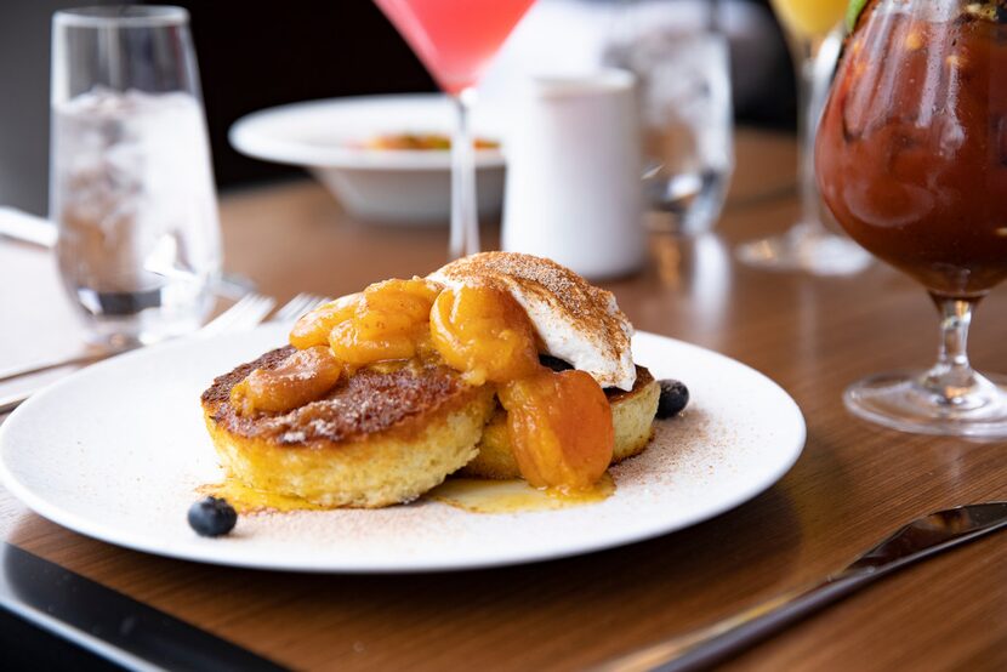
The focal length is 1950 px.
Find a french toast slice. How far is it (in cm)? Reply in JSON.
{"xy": [352, 436], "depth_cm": 64.3}
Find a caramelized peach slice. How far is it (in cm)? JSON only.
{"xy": [559, 428], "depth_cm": 65.9}
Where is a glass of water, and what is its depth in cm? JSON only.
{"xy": [132, 174], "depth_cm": 86.3}
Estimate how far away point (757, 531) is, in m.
0.65
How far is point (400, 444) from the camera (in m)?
0.64
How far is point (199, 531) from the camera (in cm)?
62.3
